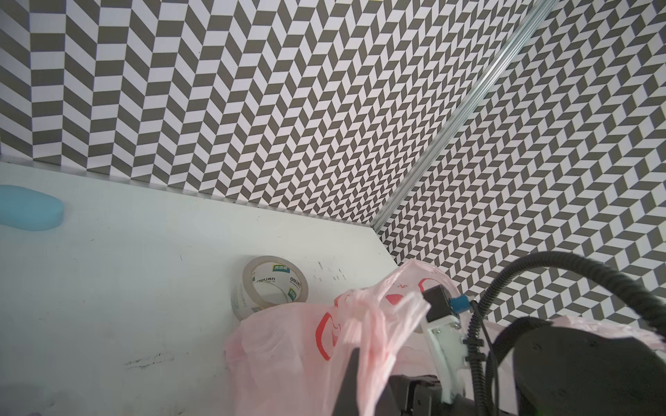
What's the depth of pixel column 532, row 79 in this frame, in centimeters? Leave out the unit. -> 58.2
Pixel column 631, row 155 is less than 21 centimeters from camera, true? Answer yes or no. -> no
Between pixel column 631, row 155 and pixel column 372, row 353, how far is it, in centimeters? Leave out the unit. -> 69.5
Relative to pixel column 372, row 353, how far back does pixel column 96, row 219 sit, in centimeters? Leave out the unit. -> 22.7
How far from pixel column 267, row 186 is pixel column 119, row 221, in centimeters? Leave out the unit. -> 26.5
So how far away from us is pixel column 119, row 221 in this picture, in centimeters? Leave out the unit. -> 32.6
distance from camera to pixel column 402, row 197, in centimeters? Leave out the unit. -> 80.8
